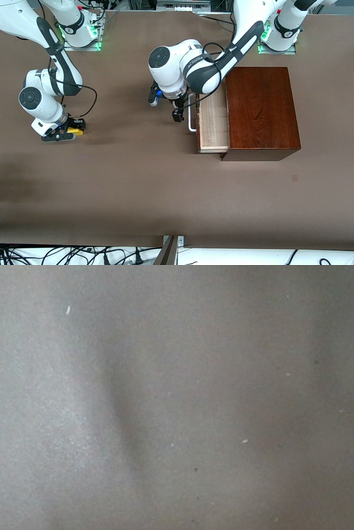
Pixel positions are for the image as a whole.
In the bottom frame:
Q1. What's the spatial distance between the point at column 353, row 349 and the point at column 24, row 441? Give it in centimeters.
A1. Around 16.6 centimetres.

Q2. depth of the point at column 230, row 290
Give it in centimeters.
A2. Around 24.2 centimetres.

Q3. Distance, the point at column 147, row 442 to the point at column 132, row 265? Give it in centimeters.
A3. Around 8.3 centimetres.

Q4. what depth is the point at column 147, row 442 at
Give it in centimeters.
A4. Around 25.5 centimetres.

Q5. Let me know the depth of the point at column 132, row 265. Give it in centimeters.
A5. Around 24.0 centimetres.

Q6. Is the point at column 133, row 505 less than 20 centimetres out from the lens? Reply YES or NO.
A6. NO.

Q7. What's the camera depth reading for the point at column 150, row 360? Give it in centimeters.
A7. Around 24.8 centimetres.

